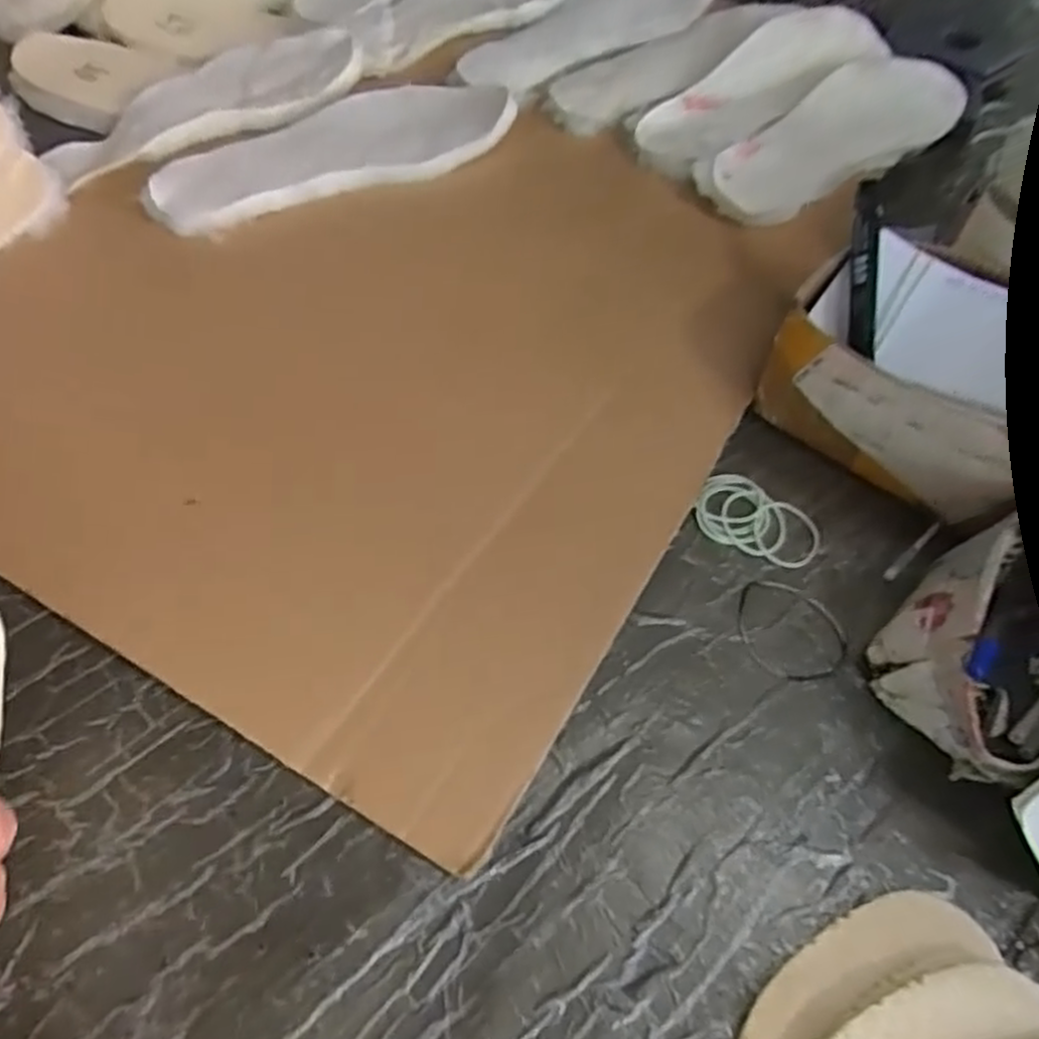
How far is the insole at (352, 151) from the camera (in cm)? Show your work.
Endpoints: (141, 198), (517, 107)
True size ≈ 30.0 cm
Apparent size = √((517 − 141)² + (198 − 107)²) = 387 px
Focal length ≈ 790 px
Distance from the camera = focal length × true size ÷ apparent size = 790 × 30.0 ÷ 387 = 61.2 cm
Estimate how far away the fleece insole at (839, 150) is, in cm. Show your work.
Endpoints: (714, 201), (949, 71)
True size ≈ 21.6 cm
Apparent size = √((949 − 714)² + (201 − 71)²) = 269 px
Distance from the camera = focal length × true size ÷ apparent size = 790 × 21.6 ÷ 269 = 63.4 cm
